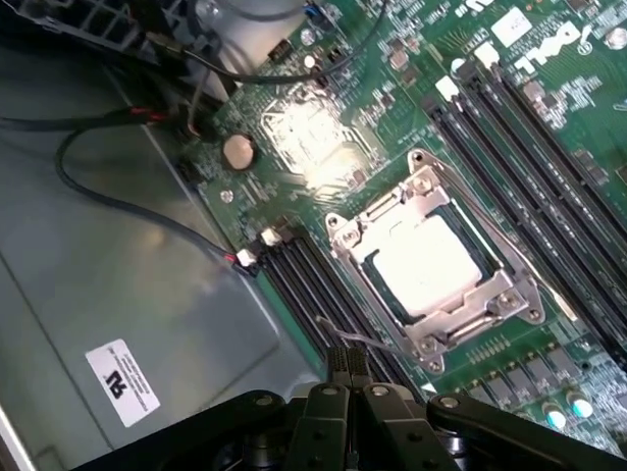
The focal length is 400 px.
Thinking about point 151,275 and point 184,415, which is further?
point 151,275

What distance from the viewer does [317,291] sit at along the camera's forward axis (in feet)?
0.730

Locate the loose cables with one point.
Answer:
(105, 199)

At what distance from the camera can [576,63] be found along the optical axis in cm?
16.8

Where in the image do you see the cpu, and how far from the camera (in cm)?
(422, 266), 19.5 cm

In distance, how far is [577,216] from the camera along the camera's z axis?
0.171 meters

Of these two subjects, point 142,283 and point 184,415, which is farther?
point 142,283

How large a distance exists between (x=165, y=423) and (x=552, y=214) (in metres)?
0.179

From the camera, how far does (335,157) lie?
0.213 m

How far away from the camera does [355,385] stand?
0.405 feet

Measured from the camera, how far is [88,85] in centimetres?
23.3

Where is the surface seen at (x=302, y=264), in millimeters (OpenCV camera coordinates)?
(-6, 16, 223)

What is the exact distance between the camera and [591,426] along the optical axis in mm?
183

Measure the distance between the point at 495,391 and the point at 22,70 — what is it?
0.281 m

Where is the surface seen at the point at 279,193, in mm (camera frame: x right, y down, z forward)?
(-19, -24, 229)

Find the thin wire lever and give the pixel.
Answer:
(369, 343)

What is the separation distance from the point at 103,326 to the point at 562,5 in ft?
0.744

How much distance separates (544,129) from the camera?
0.560 ft

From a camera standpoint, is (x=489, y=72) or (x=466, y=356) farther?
(x=466, y=356)

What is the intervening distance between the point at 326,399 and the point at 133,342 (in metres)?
0.091
